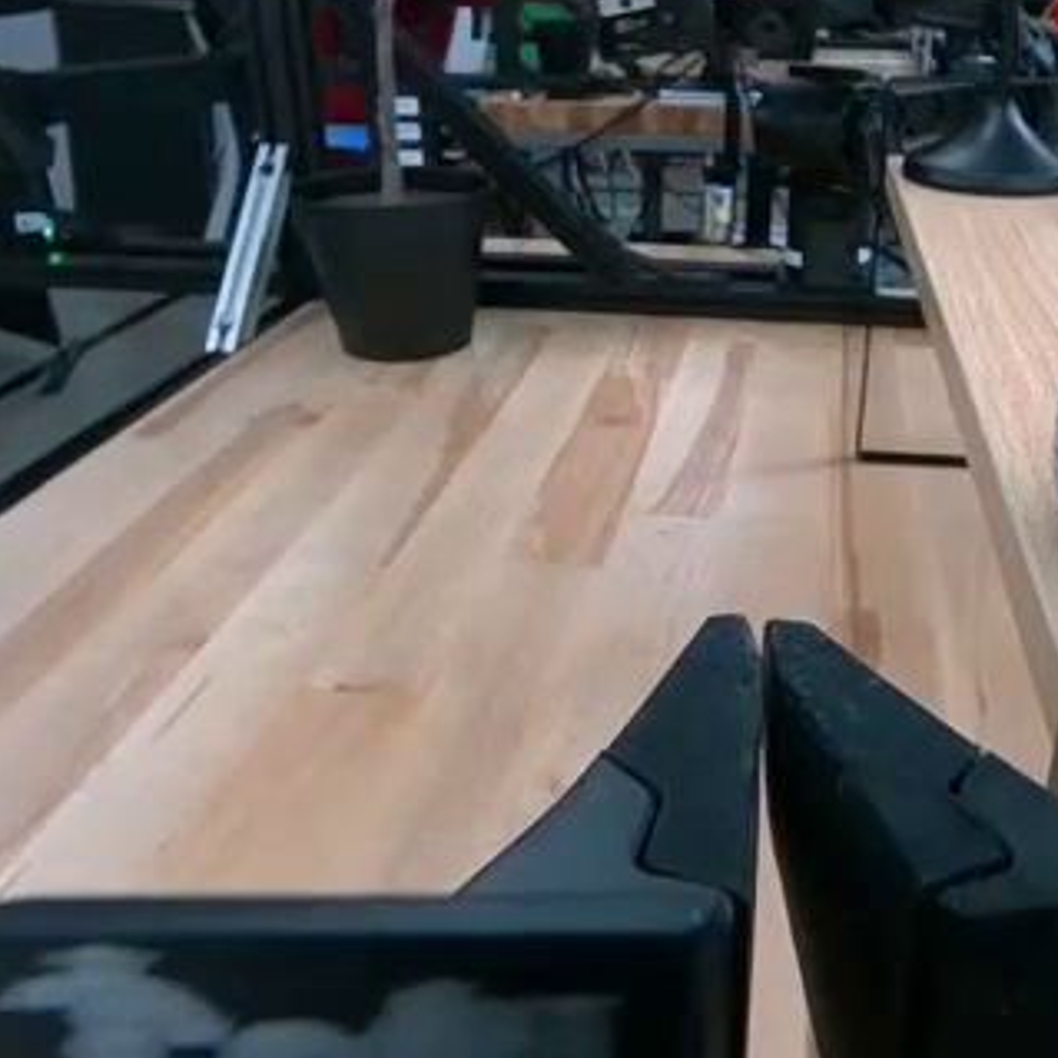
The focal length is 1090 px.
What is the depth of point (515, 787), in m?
0.329
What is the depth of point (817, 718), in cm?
8.3
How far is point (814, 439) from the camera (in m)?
0.558
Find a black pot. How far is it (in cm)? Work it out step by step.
Position in the image: (393, 250)
Edges: (313, 263), (479, 263)
Span in pixels = 479 - 313 = 166 px
Actual span ~ 9.5 cm
Distance = focal length * actual span / span in pixels = 1090 * 9.5 / 166 = 62.4 cm
